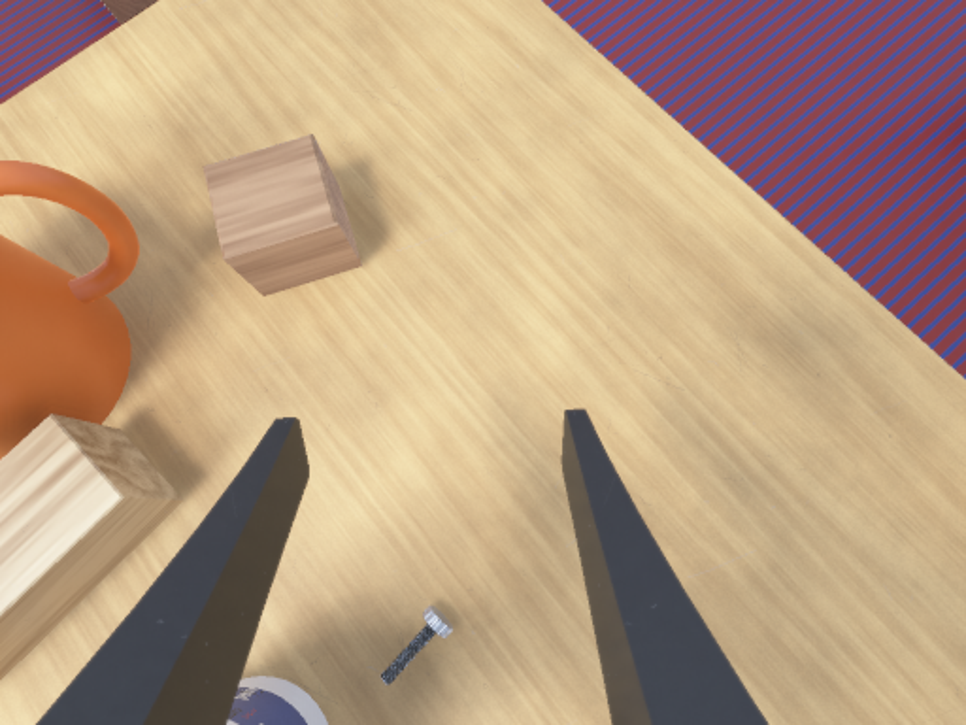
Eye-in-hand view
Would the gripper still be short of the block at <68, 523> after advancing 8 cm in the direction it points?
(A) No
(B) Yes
(A) No
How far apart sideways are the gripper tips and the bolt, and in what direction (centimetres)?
left by 1.2 cm
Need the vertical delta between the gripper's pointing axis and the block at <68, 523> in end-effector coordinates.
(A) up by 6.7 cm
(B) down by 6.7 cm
(B) down by 6.7 cm
